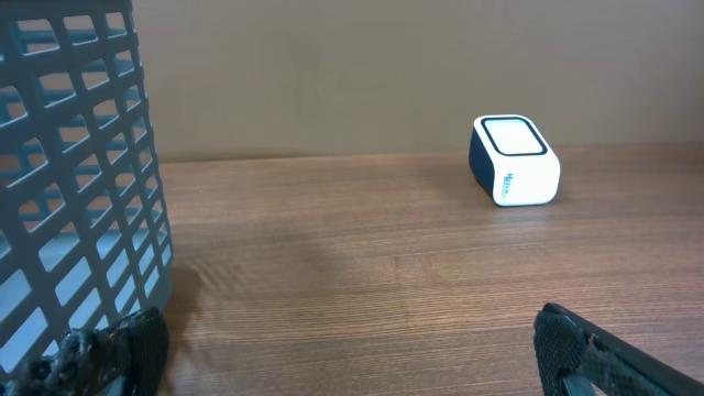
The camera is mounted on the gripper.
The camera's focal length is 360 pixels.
In the actual world, the spot at (x=484, y=304) is how far from the spot at (x=68, y=263)? In cm, please. Leave out the unit. -> 31.0
Report the depth value at the spot at (x=54, y=284). In cm, please. Leave out the unit. -> 17.0
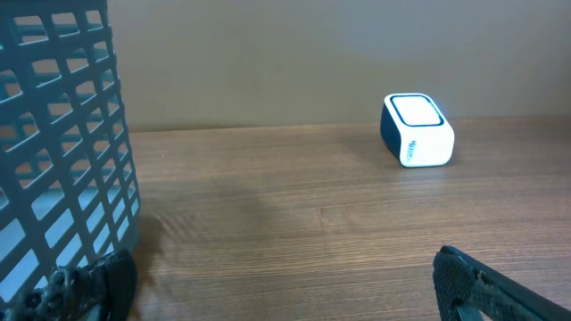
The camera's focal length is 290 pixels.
In the actual world, the spot at (x=537, y=151) is how far from the spot at (x=243, y=177)? In cm, please. Leave out the unit. -> 52.5
Report the depth value at the spot at (x=453, y=27). In cm, please. Leave out the unit. -> 55.6
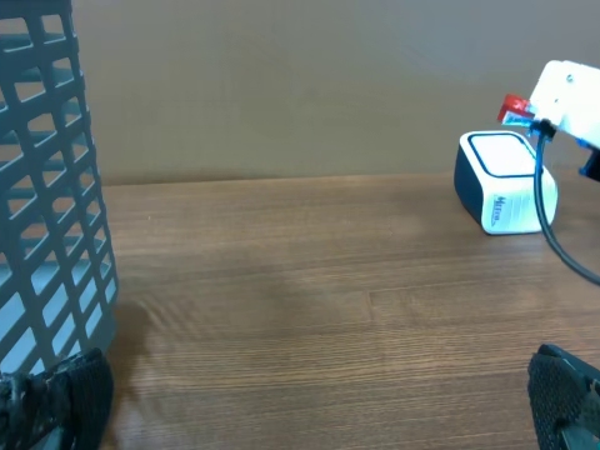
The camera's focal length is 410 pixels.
In the actual world, the spot at (x=498, y=125) is how far from the spot at (x=516, y=278)? In cm, please. Leave out the unit. -> 30.5
Report the depth value at the spot at (x=381, y=73). In cm, please. Leave out the unit. -> 56.1
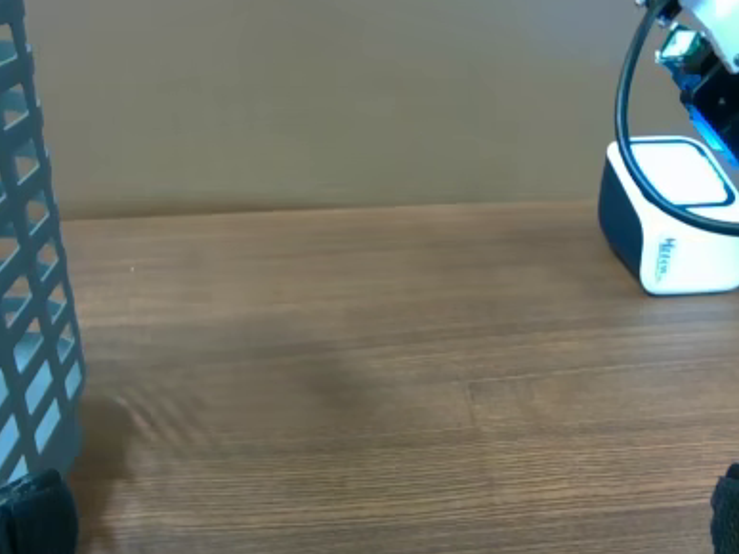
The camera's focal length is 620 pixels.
In the actual world, the spot at (x=394, y=463) is how far from the spot at (x=543, y=96)? In cm, please. Leave out the unit. -> 40.1
Report the depth value at the spot at (x=543, y=96). In cm, please. Leave out the unit. -> 58.2
